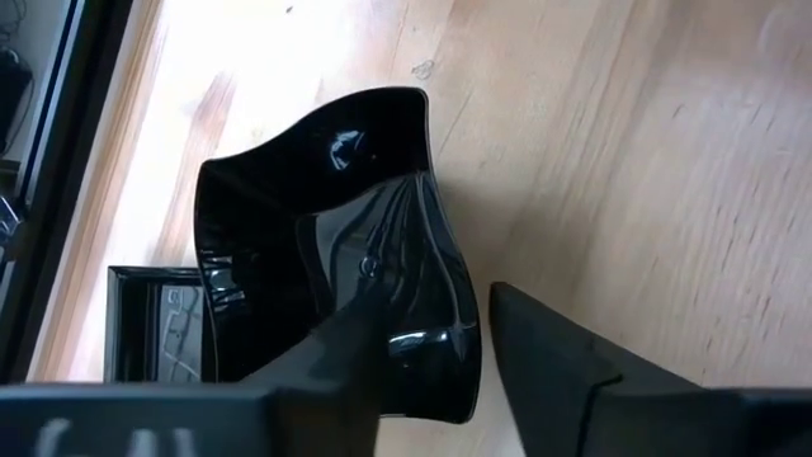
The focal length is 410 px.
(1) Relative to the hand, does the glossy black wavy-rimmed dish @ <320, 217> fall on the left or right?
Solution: left
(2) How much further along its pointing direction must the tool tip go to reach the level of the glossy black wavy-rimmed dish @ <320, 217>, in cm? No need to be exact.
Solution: 4
